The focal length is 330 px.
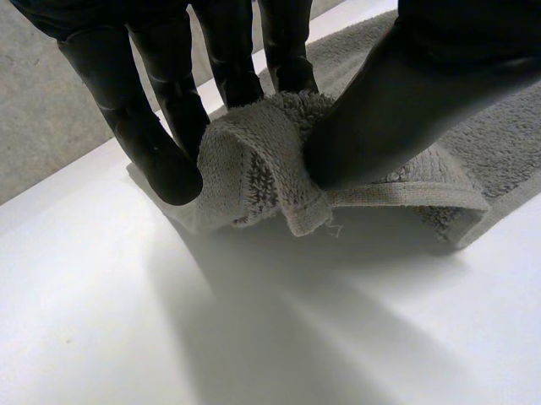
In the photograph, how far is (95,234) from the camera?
0.32 m

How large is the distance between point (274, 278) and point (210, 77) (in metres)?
0.56

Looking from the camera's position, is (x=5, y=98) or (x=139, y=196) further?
(x=5, y=98)

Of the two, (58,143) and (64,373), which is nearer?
(64,373)

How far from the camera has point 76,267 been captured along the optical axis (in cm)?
28.5

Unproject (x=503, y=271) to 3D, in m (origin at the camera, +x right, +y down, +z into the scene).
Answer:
(0.106, 0.030, 0.151)

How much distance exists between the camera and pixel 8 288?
0.30 m

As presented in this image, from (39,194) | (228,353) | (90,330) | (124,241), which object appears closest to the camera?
(228,353)

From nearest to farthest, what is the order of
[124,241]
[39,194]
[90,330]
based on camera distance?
1. [90,330]
2. [124,241]
3. [39,194]

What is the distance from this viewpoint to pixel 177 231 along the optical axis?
0.871ft

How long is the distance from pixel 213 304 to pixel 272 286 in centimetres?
3.7

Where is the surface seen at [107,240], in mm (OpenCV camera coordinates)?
(-149, 32, 300)

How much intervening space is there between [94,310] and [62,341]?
0.085ft

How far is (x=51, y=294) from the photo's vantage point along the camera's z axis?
0.27 meters

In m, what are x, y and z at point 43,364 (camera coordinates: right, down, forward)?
(-0.144, 0.101, 0.208)

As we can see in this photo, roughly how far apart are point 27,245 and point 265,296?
1.037ft

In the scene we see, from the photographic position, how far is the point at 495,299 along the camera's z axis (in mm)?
142

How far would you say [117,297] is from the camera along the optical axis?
23.1cm

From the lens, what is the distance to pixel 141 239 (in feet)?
0.92

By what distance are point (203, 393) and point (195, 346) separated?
27mm

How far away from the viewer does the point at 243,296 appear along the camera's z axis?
19.1 cm

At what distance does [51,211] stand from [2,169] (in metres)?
0.20

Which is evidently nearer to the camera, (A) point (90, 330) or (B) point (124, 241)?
(A) point (90, 330)
